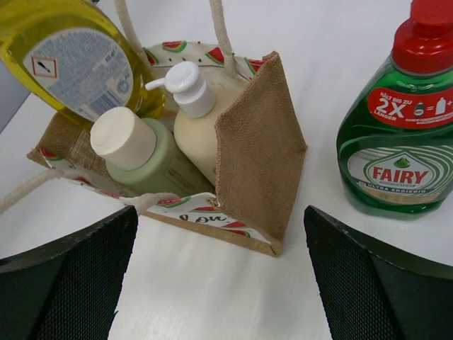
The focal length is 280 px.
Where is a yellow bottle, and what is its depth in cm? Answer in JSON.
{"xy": [61, 47], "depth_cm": 22.6}
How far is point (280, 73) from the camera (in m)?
0.215
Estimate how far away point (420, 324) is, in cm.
6.3
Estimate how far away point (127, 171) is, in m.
0.257
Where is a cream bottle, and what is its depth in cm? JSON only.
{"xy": [145, 161], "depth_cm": 25.2}
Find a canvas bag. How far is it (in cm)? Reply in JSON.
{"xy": [262, 148], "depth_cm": 26.0}
